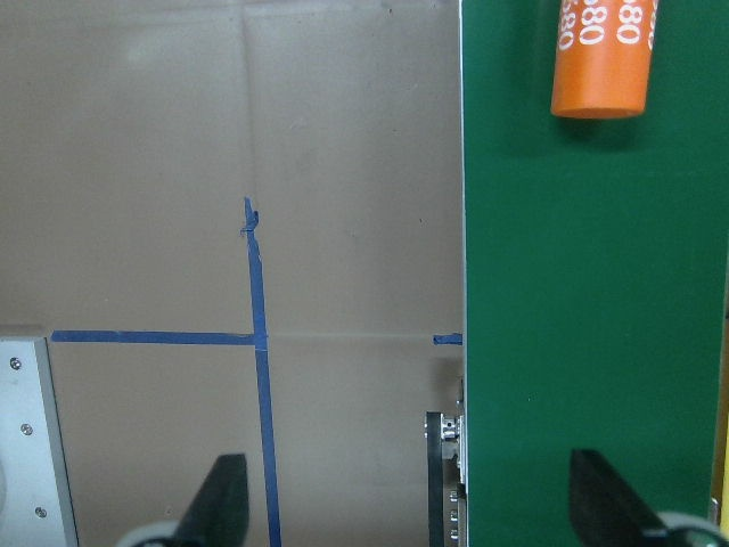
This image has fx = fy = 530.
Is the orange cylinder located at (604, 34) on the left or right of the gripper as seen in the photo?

That's right.

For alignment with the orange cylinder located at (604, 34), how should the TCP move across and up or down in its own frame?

Move the gripper 10.3 centimeters to the right and 16.2 centimeters up.

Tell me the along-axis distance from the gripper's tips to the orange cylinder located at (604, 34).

Something like 11.4 centimeters.

